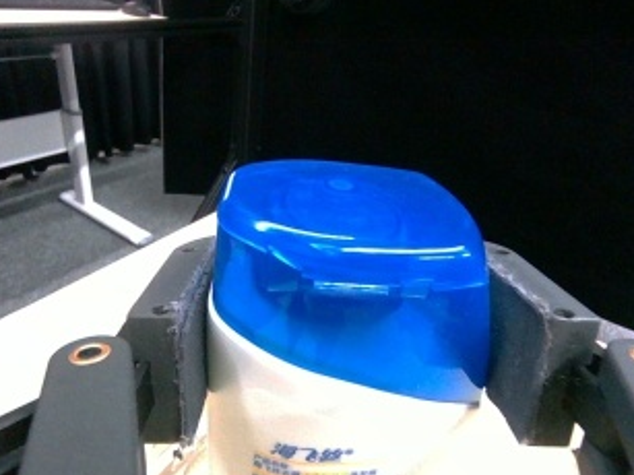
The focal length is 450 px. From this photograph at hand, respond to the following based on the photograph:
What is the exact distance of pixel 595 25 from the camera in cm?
93.4

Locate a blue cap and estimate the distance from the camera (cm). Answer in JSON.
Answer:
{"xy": [354, 271], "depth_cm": 7.0}

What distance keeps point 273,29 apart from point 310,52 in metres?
0.139

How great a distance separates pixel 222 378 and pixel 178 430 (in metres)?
0.011

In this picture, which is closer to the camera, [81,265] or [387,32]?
[387,32]

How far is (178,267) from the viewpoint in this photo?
3.38 inches

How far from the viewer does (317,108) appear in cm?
130.2

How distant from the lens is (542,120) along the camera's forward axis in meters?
1.026

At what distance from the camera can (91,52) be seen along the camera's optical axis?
1854 millimetres

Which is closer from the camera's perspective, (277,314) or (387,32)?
(277,314)

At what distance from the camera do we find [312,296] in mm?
70

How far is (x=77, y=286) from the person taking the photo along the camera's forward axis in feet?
1.320

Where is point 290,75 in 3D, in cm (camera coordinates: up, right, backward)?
(47.4, -8.0, -131.1)

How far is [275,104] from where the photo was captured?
1369 mm

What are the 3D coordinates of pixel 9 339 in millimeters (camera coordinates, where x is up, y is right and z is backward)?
(-80, -242, -340)

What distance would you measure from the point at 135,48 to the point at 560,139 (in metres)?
1.813

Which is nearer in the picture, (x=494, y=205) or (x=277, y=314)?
(x=277, y=314)

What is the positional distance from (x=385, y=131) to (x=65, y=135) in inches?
43.54
